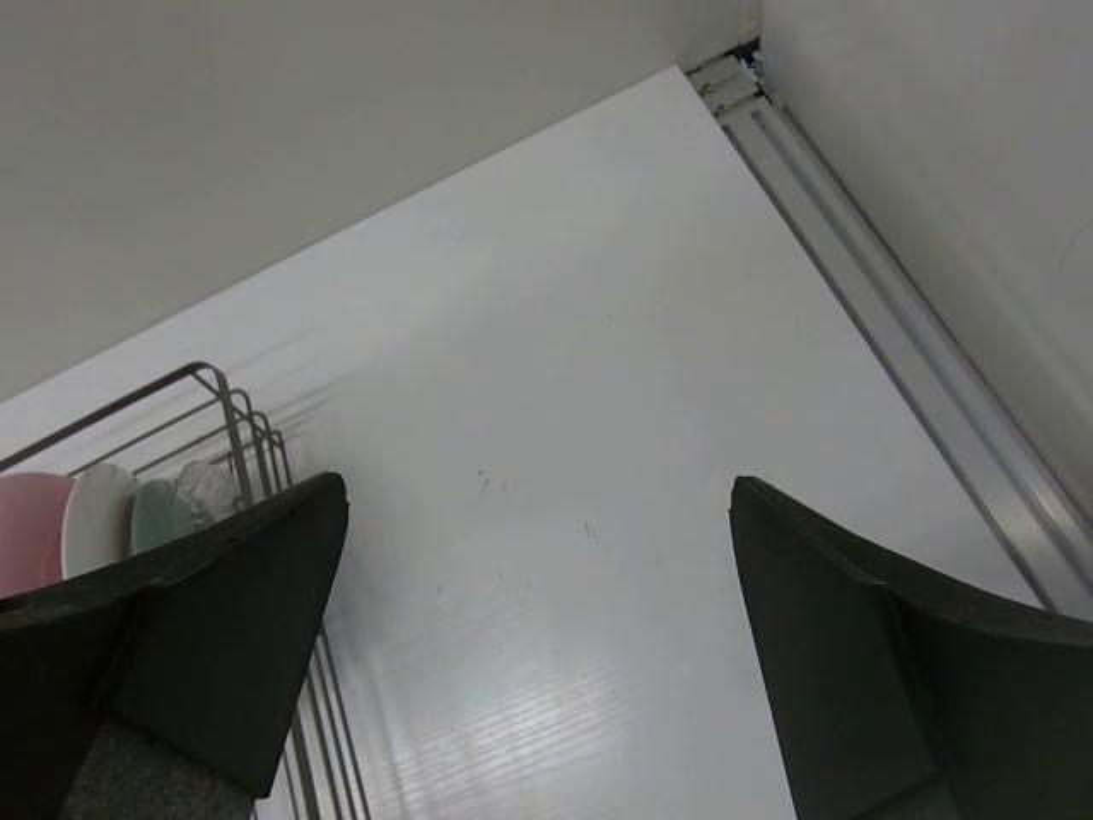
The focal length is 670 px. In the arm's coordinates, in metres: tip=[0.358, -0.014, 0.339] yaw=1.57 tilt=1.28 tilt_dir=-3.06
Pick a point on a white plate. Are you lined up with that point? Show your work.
White plate: at (99, 503)
Going straight down, the gripper lands at: (690, 621)
Offset right in the image ≈ -0.324 m
Offset up in the image ≈ 0.058 m
Image right, in the arm's axes = (cos(yaw), sin(yaw)) = (cos(1.57), sin(1.57)) = (0.001, 1.000)
Image up, in the arm's axes = (-sin(yaw), cos(yaw)) = (-1.000, 0.001)
Move = offset right × image right + offset up × image up = -0.324 × (0.001, 1.000) + 0.058 × (-1.000, 0.001) = (-0.058, -0.324) m
Goal = tip + move = (0.358, -0.014) + (-0.058, -0.324) = (0.300, -0.338) m
Length of the move = √((-0.058)² + (-0.324)²) = 0.329 m
Lined up (within 0.02 m)? 0.329 ≥ 0.02, so no
